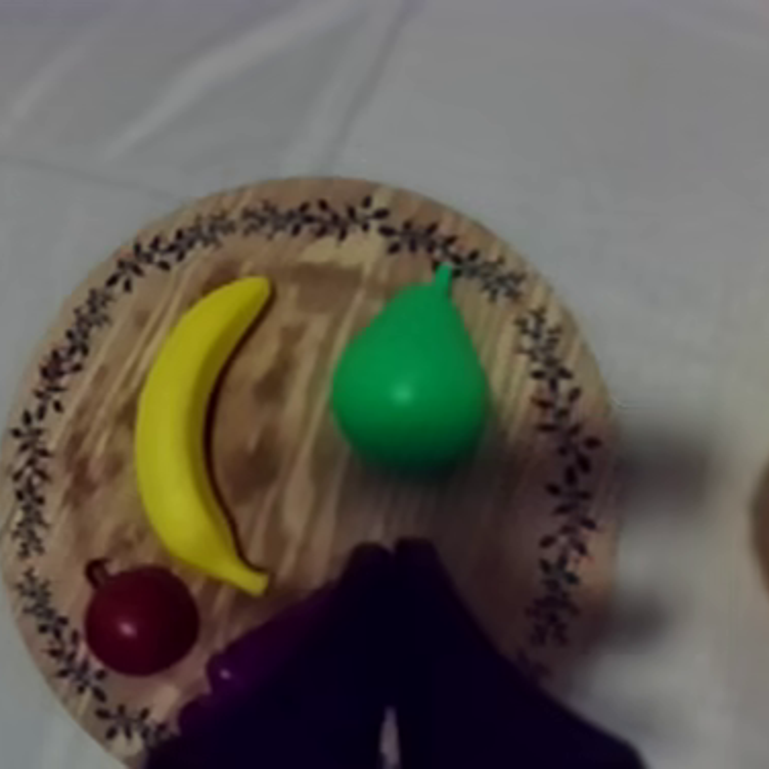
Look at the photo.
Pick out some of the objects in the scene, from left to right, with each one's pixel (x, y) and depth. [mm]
red toy cherry: [140, 620]; 310 mm
yellow toy banana: [176, 489]; 330 mm
green toy pear: [410, 393]; 311 mm

